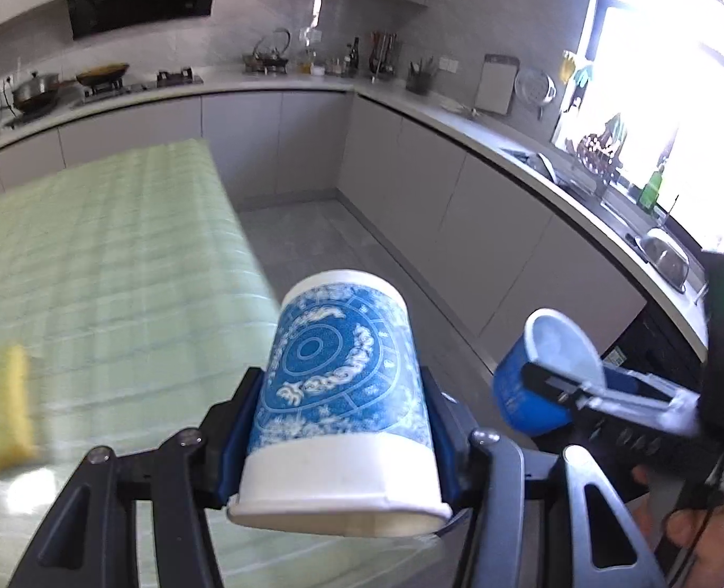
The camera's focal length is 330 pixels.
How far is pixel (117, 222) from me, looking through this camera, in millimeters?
about 296 mm
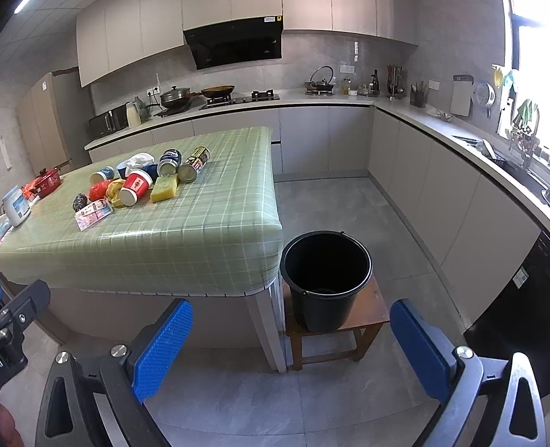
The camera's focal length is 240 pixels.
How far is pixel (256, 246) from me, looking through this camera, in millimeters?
about 412 mm
